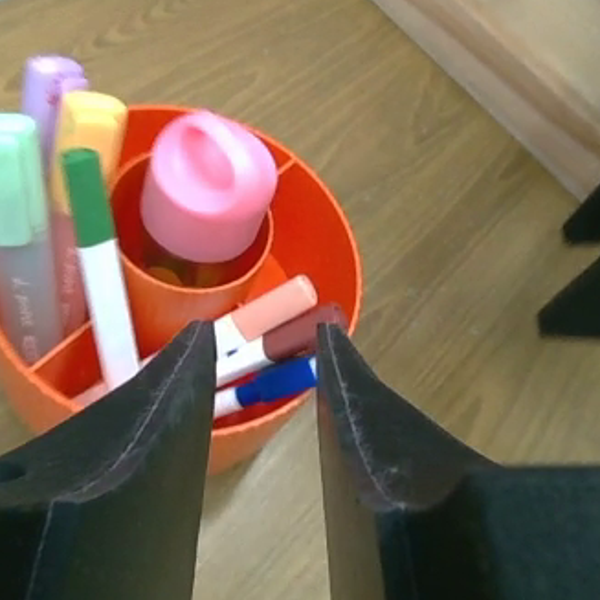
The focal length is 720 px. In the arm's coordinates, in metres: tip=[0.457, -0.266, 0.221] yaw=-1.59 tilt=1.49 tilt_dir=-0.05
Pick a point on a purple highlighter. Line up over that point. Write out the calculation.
Purple highlighter: pixel (48, 87)
Where the gripper would land: (155, 551)
Gap right in the image ≈ -0.067 m
Gap up in the image ≈ 0.128 m
Image right, in the arm's axes = (cos(yaw), sin(yaw)) = (cos(-1.59), sin(-1.59)) = (-0.019, -1.000)
Image up, in the arm's axes = (-sin(yaw), cos(yaw)) = (1.000, -0.019)
Move = gap right × image right + gap up × image up = -0.067 × (-0.019, -1.000) + 0.128 × (1.000, -0.019) = (0.129, 0.065) m
Goal = tip + move = (0.457, -0.266) + (0.129, 0.065) = (0.586, -0.201) m
Distance to move = √(0.129² + 0.065²) = 0.144 m
Lined up before moving (within 0.02 m)? 0.144 ≥ 0.02, so no
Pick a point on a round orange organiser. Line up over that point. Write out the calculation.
Round orange organiser: pixel (307, 228)
Where the gripper would land: (155, 551)
Gap right in the image ≈ 0.048 m
Gap up in the image ≈ 0.128 m
Image right, in the arm's axes = (cos(yaw), sin(yaw)) = (cos(-1.59), sin(-1.59)) = (-0.019, -1.000)
Image up, in the arm's axes = (-sin(yaw), cos(yaw)) = (1.000, -0.019)
Move = gap right × image right + gap up × image up = 0.048 × (-0.019, -1.000) + 0.128 × (1.000, -0.019) = (0.127, -0.050) m
Goal = tip + move = (0.457, -0.266) + (0.127, -0.050) = (0.584, -0.316) m
Distance to move = √(0.127² + (-0.050)²) = 0.136 m
Lined up before moving (within 0.02 m)? 0.136 ≥ 0.02, so no
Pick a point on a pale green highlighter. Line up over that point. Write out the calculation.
Pale green highlighter: pixel (10, 193)
Where the gripper would land: (155, 551)
Gap right in the image ≈ -0.073 m
Gap up in the image ≈ 0.087 m
Image right, in the arm's axes = (cos(yaw), sin(yaw)) = (cos(-1.59), sin(-1.59)) = (-0.019, -1.000)
Image up, in the arm's axes = (-sin(yaw), cos(yaw)) = (1.000, -0.019)
Move = gap right × image right + gap up × image up = -0.073 × (-0.019, -1.000) + 0.087 × (1.000, -0.019) = (0.088, 0.071) m
Goal = tip + move = (0.457, -0.266) + (0.088, 0.071) = (0.545, -0.195) m
Distance to move = √(0.088² + 0.071²) = 0.113 m
Lined up before moving (within 0.02 m)? 0.113 ≥ 0.02, so no
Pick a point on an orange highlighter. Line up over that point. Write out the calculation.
Orange highlighter: pixel (90, 131)
Where the gripper would land: (155, 551)
Gap right in the image ≈ -0.049 m
Gap up in the image ≈ 0.111 m
Image right, in the arm's axes = (cos(yaw), sin(yaw)) = (cos(-1.59), sin(-1.59)) = (-0.019, -1.000)
Image up, in the arm's axes = (-sin(yaw), cos(yaw)) = (1.000, -0.019)
Move = gap right × image right + gap up × image up = -0.049 × (-0.019, -1.000) + 0.111 × (1.000, -0.019) = (0.112, 0.047) m
Goal = tip + move = (0.457, -0.266) + (0.112, 0.047) = (0.569, -0.219) m
Distance to move = √(0.112² + 0.047²) = 0.121 m
Lined up before moving (within 0.02 m)? 0.121 ≥ 0.02, so no
